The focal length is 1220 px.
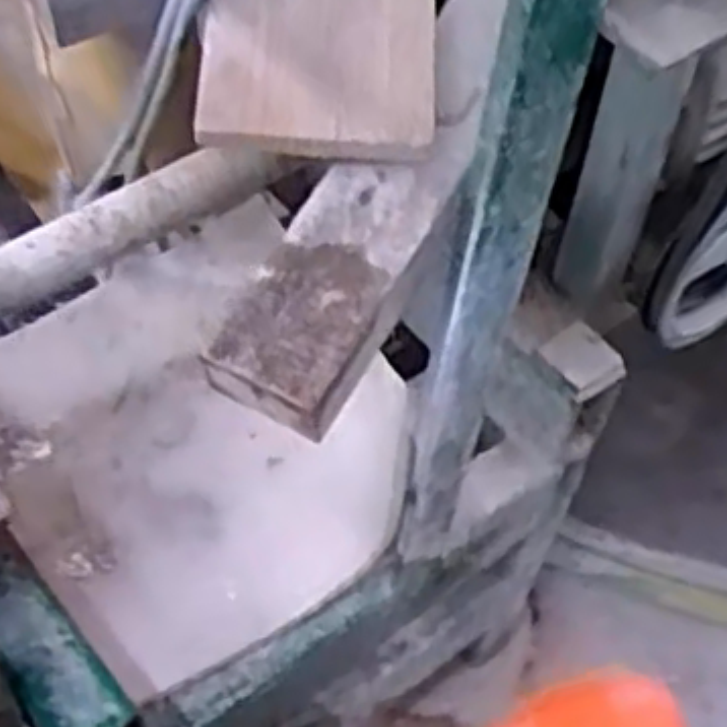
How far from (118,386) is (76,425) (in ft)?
0.161

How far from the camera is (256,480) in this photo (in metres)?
0.889

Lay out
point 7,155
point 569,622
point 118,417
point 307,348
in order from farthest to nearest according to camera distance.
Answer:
point 569,622 → point 7,155 → point 118,417 → point 307,348

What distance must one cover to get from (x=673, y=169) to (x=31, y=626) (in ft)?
1.733

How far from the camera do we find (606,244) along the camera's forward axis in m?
0.844

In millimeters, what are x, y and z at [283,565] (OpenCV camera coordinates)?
(-57, 143, 859)

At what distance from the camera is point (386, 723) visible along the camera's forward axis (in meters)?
1.243

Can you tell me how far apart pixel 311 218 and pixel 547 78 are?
0.534 ft

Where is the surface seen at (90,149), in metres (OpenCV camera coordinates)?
(-0.210, -0.164, 0.951)

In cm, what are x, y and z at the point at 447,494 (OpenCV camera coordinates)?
(5.7, 8.8, 81.8)

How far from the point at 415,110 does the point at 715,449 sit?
0.900 metres

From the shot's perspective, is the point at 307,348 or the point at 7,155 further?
the point at 7,155

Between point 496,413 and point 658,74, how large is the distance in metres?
0.306

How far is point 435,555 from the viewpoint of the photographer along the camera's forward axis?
2.864 feet

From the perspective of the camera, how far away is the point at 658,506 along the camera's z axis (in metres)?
1.405

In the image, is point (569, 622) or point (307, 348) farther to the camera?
point (569, 622)

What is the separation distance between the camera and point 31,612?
749 mm

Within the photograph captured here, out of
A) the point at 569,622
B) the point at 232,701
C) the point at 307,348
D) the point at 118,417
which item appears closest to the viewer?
the point at 307,348

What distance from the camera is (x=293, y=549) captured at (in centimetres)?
86.4

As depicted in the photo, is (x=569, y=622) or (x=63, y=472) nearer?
(x=63, y=472)

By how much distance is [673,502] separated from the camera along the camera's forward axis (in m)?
1.405

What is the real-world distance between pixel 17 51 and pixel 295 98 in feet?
1.420

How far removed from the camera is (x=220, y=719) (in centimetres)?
82.6
